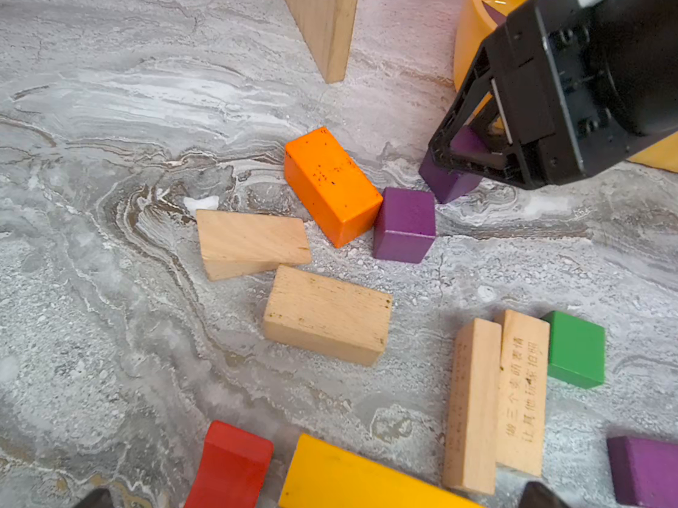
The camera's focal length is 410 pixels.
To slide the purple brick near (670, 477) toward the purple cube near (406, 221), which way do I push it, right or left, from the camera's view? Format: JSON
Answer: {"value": "left"}
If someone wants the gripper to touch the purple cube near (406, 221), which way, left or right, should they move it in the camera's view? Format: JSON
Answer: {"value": "right"}
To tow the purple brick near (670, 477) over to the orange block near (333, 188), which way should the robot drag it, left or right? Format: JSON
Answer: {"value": "left"}
